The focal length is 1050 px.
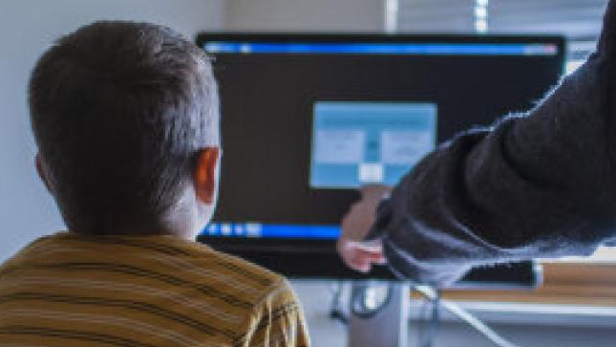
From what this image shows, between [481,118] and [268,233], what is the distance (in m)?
0.38

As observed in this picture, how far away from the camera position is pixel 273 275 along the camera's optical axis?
100 cm

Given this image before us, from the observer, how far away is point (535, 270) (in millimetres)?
1539

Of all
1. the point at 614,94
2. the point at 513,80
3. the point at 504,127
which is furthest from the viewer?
the point at 513,80

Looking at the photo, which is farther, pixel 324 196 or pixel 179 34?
pixel 324 196

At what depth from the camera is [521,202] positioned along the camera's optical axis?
3.10 ft

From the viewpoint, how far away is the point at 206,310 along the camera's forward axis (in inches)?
37.2

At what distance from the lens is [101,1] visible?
1.88 meters

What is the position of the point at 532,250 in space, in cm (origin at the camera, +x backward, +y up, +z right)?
(-101, -8, 22)

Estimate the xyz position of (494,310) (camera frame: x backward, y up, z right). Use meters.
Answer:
(-1.92, -0.25, 0.34)

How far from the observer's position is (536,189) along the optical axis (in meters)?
0.93

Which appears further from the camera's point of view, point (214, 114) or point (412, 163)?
point (412, 163)

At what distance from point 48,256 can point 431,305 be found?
43.0 inches

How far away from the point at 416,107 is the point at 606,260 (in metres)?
0.58

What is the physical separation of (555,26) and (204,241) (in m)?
0.88

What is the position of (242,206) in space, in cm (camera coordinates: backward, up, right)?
(-167, -5, -10)

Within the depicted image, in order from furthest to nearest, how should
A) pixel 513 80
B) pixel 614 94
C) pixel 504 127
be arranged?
1. pixel 513 80
2. pixel 504 127
3. pixel 614 94

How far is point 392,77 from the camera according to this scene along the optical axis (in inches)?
64.3

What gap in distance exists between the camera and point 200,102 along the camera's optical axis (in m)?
1.09

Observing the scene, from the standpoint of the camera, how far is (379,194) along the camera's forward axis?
58.3 inches

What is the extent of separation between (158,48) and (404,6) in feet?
4.02

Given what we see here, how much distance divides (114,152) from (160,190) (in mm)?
60

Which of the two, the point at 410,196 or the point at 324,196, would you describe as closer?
the point at 410,196
